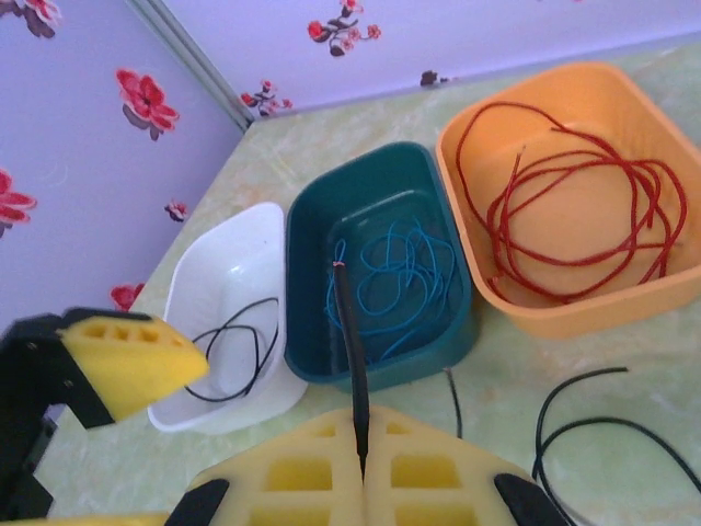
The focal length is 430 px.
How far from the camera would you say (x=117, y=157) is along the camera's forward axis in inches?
26.89

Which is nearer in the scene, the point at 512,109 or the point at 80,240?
the point at 512,109

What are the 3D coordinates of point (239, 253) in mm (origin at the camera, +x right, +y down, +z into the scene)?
(-145, -13, 543)

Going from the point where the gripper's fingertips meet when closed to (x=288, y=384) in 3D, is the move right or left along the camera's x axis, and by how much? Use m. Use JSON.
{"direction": "left", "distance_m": 0.058}

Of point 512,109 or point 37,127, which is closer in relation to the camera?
point 512,109

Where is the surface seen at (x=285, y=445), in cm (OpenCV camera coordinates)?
(-1.2, 3.2, 7.4)

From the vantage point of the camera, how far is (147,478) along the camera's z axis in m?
0.438

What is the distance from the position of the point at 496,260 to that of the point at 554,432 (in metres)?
0.146

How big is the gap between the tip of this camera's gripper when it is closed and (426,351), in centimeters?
20.8

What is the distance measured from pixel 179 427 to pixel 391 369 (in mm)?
198

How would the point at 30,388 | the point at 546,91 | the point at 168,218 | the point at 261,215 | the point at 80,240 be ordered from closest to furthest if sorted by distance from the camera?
the point at 30,388, the point at 546,91, the point at 261,215, the point at 80,240, the point at 168,218

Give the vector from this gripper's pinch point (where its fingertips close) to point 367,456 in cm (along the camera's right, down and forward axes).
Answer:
(0.1, -0.4, -2.2)

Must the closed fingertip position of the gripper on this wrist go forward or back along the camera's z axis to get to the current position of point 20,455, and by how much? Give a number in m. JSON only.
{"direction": "forward", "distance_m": 0.089}

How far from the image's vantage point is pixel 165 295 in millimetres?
613

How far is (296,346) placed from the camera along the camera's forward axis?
0.364 meters

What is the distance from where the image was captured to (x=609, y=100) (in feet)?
1.214

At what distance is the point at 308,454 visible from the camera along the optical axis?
0.235ft

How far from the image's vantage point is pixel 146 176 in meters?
0.723

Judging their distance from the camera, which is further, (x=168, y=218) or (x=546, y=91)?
(x=168, y=218)

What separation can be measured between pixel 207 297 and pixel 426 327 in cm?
28.5

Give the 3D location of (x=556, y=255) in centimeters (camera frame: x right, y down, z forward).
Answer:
(17.0, -0.7, 35.5)

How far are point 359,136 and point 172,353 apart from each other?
46.9cm

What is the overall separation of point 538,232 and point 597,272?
0.062 m

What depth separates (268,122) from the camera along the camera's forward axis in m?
0.768

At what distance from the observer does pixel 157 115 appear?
72.7 cm

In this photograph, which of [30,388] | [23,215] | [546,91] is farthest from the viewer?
[23,215]

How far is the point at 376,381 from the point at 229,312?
25.0 cm
